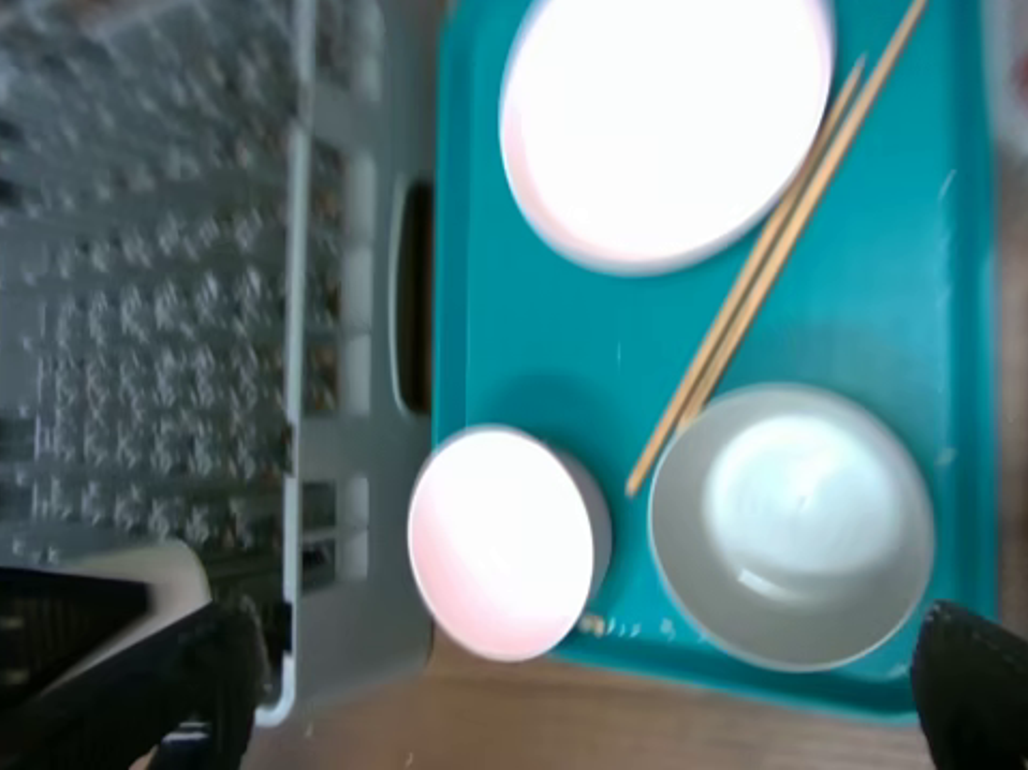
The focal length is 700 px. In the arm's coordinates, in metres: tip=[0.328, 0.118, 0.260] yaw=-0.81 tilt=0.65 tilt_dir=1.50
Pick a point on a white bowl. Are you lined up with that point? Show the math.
White bowl: pixel (507, 505)
Where the gripper would land if lowered straight down: (841, 473)
Gap right in the picture ≈ -0.186 m
Gap up in the picture ≈ -0.029 m
Picture right, in the arm's axes = (cos(yaw), sin(yaw)) = (cos(-0.81), sin(-0.81)) = (0.689, -0.724)
Picture up, in the arm's axes = (-sin(yaw), cos(yaw)) = (0.724, 0.689)
Move = gap right * picture right + gap up * picture up = -0.186 * (0.689, -0.724) + (-0.029) * (0.724, 0.689) = (-0.149, 0.115) m
New position = tip + move = (0.328, 0.118) + (-0.149, 0.115) = (0.179, 0.233) m
Distance to move = sqrt((-0.149)^2 + 0.115^2) = 0.188 m
Lined up (within 0.02 m)? 0.188 >= 0.02, so no
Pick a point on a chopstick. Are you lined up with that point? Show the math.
Chopstick: pixel (773, 247)
Where the gripper would land if lowered straight down: (841, 473)
Gap right in the picture ≈ -0.032 m
Gap up in the picture ≈ 0.111 m
Picture right, in the arm's axes = (cos(yaw), sin(yaw)) = (cos(-0.81), sin(-0.81)) = (0.689, -0.724)
Picture up, in the arm's axes = (-sin(yaw), cos(yaw)) = (0.724, 0.689)
Move = gap right * picture right + gap up * picture up = -0.032 * (0.689, -0.724) + 0.111 * (0.724, 0.689) = (0.058, 0.100) m
New position = tip + move = (0.328, 0.118) + (0.058, 0.100) = (0.386, 0.218) m
Distance to move = sqrt(0.058^2 + 0.100^2) = 0.116 m
Lined up (within 0.02 m)? 0.116 >= 0.02, so no
